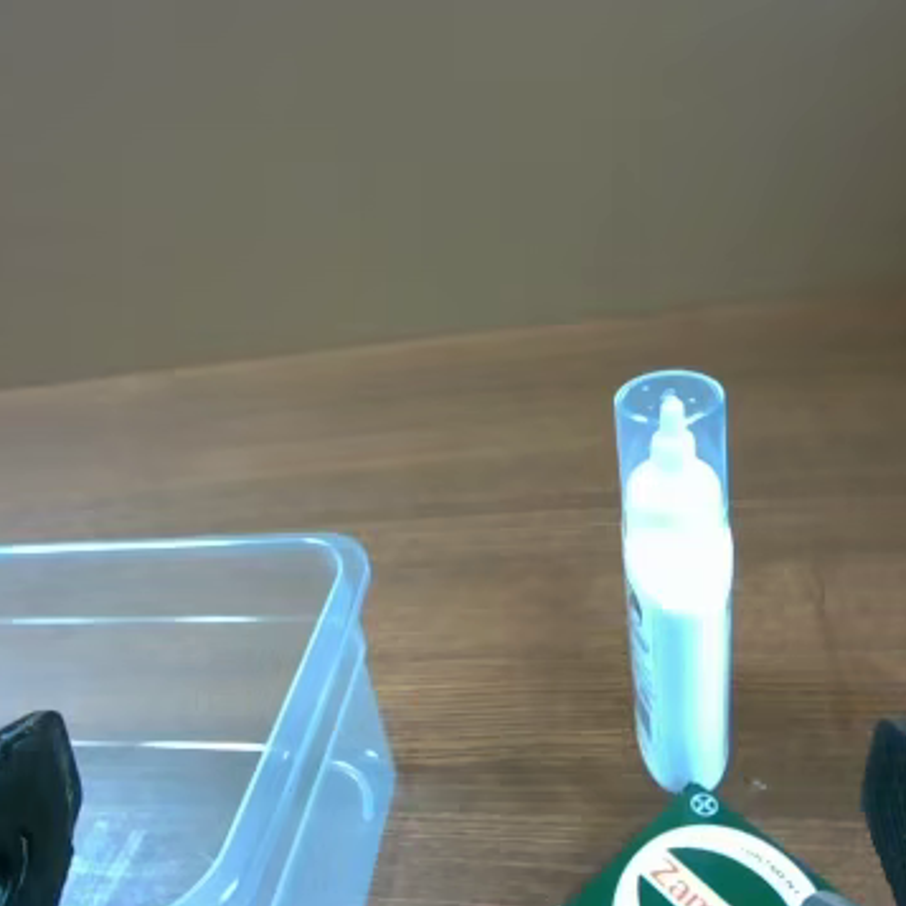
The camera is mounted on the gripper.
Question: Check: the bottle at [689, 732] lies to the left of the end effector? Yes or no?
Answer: No

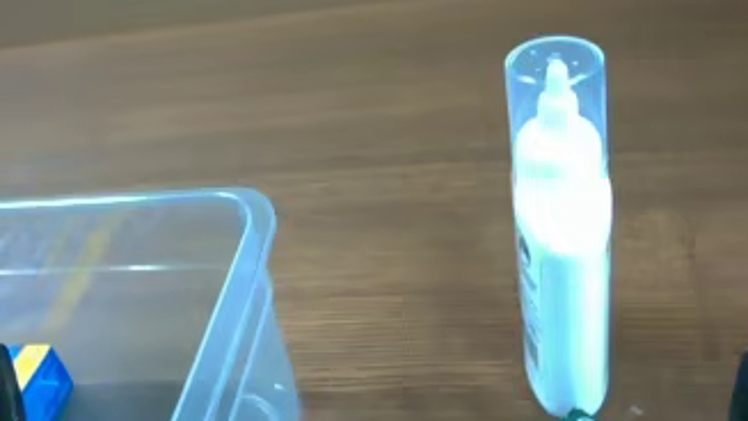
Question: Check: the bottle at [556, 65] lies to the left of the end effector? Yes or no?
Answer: No

